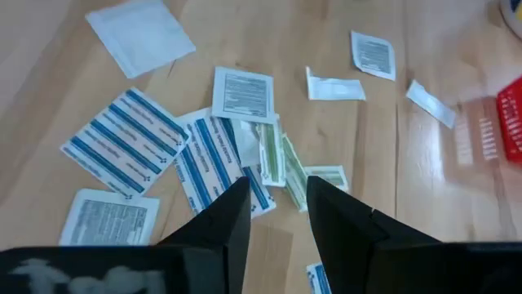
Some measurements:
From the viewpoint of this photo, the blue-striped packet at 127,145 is 18 centimeters away.
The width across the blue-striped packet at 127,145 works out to 6 centimeters.
